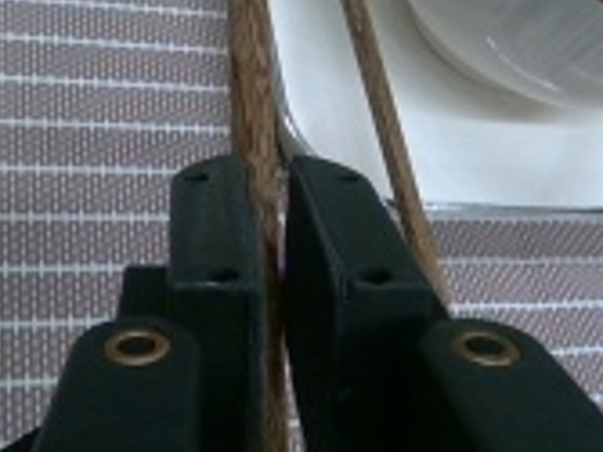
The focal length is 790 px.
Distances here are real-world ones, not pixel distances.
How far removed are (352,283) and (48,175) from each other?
12.2 centimetres

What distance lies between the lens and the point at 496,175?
23.3 centimetres

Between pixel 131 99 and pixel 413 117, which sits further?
pixel 413 117

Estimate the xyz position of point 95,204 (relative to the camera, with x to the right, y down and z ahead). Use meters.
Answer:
(-0.050, -0.005, 0.183)

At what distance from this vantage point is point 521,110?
0.247 m

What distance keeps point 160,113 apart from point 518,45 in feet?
0.294

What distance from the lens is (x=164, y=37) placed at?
21.0 cm

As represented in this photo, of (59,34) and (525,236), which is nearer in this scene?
(59,34)

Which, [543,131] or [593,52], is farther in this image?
[543,131]

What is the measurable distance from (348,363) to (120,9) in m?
0.158

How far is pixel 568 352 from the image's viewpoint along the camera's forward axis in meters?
0.220

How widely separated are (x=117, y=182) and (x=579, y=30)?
0.112 meters

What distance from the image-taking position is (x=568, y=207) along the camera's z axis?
8.52 inches

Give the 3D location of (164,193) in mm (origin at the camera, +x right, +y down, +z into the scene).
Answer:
(-34, -8, 192)

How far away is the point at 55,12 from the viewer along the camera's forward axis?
201 mm

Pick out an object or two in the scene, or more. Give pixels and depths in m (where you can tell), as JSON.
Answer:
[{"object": "brown chopstick", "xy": [247, 37]}, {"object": "white square plate", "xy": [510, 153], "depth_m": 0.239}]

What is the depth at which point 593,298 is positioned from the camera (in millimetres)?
231

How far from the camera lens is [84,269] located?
0.576ft
